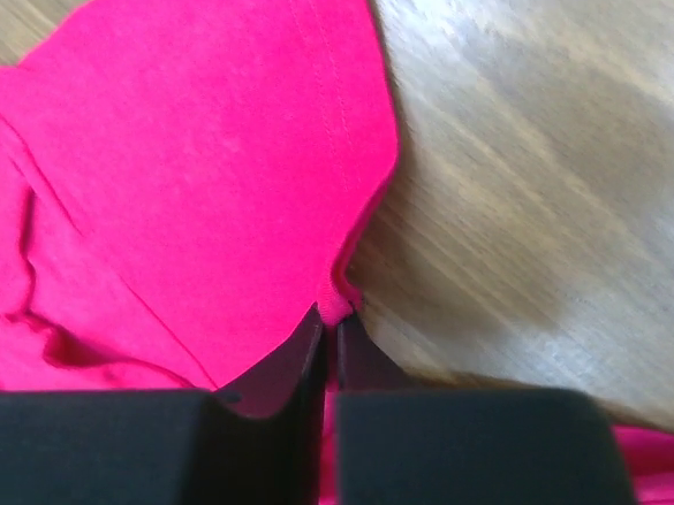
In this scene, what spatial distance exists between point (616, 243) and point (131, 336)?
0.210 meters

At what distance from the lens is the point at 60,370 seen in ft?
0.772

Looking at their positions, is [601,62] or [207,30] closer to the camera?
[601,62]

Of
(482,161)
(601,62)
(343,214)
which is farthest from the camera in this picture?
(343,214)

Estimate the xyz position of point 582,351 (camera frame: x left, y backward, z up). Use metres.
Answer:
(-0.076, -0.137, -0.031)

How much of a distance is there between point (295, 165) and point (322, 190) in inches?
0.50

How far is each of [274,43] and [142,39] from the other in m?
0.056

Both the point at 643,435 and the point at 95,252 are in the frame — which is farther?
the point at 95,252

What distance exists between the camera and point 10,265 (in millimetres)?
243

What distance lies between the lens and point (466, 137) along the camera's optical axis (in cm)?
13.2

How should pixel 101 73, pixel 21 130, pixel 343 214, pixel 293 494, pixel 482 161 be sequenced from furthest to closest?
1. pixel 21 130
2. pixel 101 73
3. pixel 343 214
4. pixel 482 161
5. pixel 293 494

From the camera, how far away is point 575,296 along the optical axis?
0.133 metres

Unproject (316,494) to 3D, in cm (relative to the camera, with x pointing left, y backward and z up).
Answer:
(0.4, -8.3, -4.4)

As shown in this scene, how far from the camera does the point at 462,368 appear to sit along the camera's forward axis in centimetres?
15.7

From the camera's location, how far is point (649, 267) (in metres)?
0.122

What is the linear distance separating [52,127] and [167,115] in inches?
2.62

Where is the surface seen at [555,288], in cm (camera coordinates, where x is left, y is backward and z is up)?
(-6.6, -13.4, -1.1)

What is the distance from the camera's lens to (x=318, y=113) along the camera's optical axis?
0.146 m

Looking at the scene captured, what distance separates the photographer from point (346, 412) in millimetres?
33

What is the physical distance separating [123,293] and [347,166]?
5.27 inches

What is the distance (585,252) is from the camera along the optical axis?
128 mm

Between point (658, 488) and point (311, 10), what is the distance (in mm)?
174

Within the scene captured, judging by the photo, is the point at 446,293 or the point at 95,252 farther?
the point at 95,252
